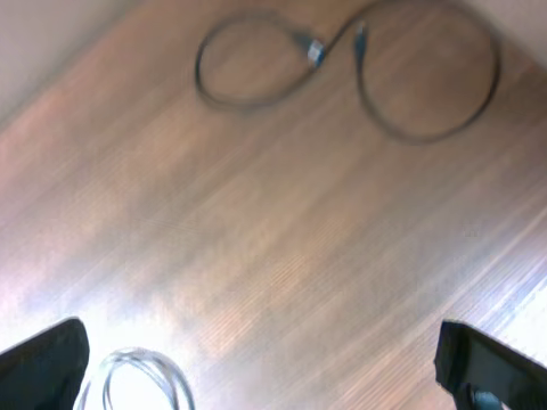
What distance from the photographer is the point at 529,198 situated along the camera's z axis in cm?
40.0

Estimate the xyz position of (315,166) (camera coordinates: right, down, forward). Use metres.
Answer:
(0.047, -0.043, 0.421)

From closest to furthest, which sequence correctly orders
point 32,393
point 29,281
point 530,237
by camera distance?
point 32,393
point 530,237
point 29,281

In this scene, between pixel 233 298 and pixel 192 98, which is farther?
pixel 192 98

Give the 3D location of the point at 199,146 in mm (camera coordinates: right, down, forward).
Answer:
(-87, -69, 434)

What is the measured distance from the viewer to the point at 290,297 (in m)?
0.406

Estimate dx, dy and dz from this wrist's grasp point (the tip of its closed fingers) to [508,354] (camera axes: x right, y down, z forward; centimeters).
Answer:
(4.9, -0.5, -2.1)

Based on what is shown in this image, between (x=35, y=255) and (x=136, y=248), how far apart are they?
0.411ft

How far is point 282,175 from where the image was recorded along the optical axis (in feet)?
1.386

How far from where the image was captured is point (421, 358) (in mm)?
389

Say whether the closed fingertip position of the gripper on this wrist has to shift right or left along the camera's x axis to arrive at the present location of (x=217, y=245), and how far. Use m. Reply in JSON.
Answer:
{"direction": "left", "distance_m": 0.062}

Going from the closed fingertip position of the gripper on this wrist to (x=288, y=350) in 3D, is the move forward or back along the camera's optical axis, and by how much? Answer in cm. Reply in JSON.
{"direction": "forward", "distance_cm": 30.5}

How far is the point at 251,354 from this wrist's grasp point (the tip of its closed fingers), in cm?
33.4

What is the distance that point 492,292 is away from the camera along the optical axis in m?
0.391

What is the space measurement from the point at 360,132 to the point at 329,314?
20.6 cm

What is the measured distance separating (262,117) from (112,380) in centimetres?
34.5

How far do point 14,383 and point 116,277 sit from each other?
38.4 cm

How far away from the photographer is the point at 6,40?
1.269 ft

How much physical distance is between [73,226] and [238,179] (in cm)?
20.6

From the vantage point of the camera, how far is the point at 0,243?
0.439m

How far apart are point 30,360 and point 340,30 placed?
1.497 ft

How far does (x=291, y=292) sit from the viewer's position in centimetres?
40.7

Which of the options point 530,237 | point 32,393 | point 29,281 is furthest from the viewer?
point 29,281

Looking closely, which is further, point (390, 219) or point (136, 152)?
point (136, 152)

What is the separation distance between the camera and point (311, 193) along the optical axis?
418 millimetres

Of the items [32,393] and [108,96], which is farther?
[108,96]

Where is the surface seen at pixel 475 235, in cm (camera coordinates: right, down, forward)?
(21.8, 3.2, 39.9)
